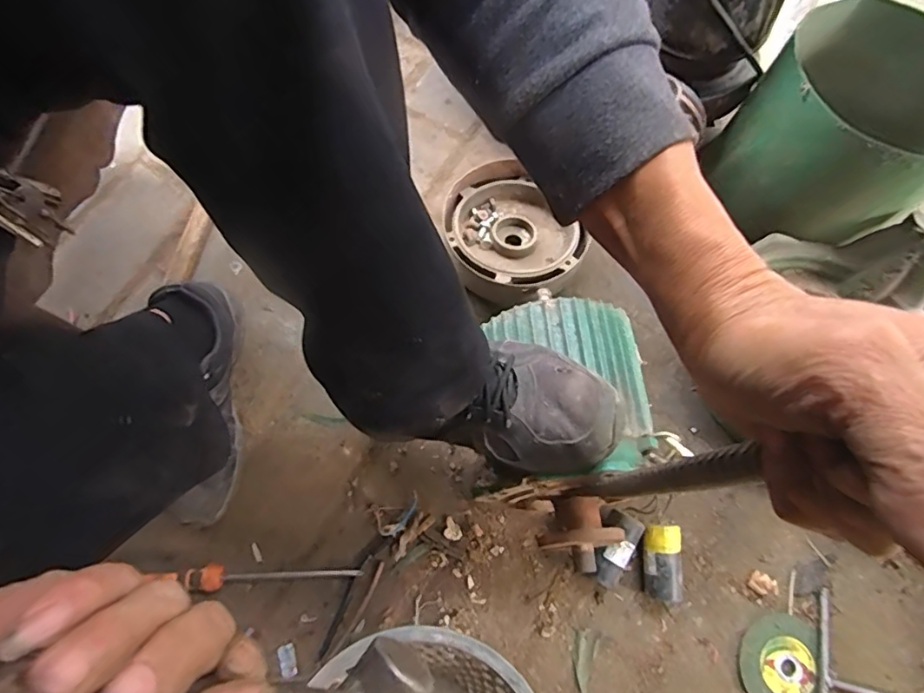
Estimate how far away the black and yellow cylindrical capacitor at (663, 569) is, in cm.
60.4
